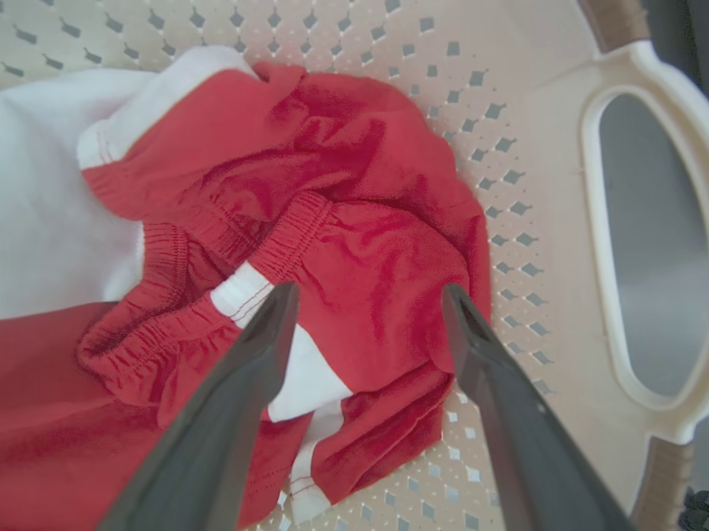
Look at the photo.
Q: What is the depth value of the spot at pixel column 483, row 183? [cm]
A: About 14.2 cm.
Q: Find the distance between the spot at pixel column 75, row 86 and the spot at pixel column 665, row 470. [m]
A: About 0.235 m.
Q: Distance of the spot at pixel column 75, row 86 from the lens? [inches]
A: About 5.2 in.
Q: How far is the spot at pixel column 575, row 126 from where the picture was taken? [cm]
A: About 10.6 cm.
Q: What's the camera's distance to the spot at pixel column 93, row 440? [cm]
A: About 15.6 cm.
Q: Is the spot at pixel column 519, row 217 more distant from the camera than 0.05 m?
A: Yes.
